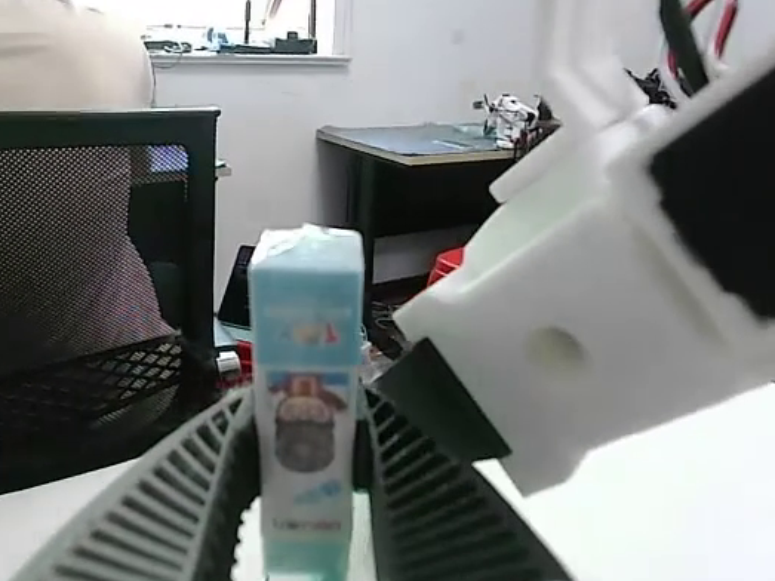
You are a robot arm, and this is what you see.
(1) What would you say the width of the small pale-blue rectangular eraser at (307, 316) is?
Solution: About 1.7 cm
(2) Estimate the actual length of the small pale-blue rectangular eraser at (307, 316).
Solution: About 6.4 cm
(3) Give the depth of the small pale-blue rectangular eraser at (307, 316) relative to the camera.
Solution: About 10.6 cm
